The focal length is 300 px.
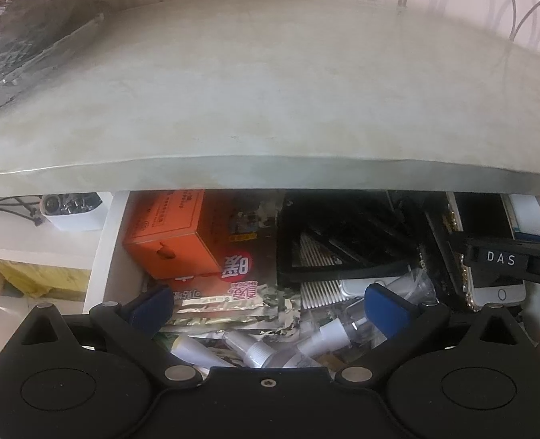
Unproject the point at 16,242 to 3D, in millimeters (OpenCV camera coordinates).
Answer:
(-335, 31, 288)

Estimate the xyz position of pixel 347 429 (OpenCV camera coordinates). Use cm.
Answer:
(1.4, 3.8, 4.3)

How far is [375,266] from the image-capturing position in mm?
216

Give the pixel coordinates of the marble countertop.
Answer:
(262, 87)

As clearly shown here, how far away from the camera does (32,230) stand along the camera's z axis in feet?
0.968

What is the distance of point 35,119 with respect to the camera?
0.586ft

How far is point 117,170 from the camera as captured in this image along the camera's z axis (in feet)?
0.515

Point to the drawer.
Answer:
[106, 252]

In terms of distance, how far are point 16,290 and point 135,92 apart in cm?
50.5

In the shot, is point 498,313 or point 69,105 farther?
point 69,105

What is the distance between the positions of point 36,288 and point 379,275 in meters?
0.556

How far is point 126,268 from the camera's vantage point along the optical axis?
0.186 metres

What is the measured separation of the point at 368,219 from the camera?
0.236 m

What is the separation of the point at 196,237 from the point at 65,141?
0.114m

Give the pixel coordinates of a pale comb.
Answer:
[321,294]

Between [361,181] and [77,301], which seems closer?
[361,181]

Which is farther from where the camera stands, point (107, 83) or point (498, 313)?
point (107, 83)

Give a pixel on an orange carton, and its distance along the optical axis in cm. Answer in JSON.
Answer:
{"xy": [170, 236], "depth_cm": 17.8}

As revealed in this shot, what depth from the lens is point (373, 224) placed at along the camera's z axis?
23.3cm

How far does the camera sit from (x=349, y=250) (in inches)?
8.78
